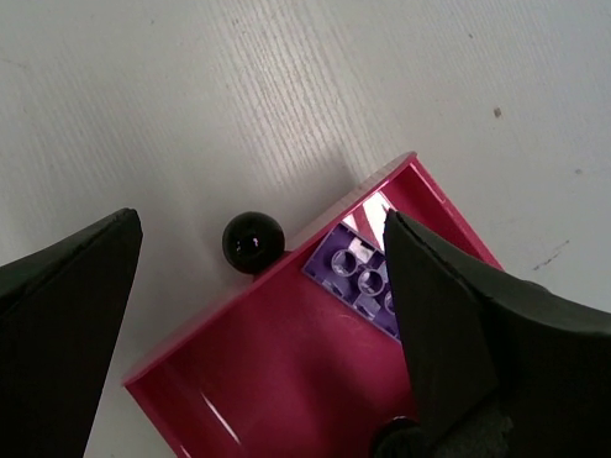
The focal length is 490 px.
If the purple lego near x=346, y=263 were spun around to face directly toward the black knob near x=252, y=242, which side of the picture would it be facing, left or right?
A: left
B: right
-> A: left
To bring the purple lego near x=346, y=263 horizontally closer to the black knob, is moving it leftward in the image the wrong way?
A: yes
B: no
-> B: no
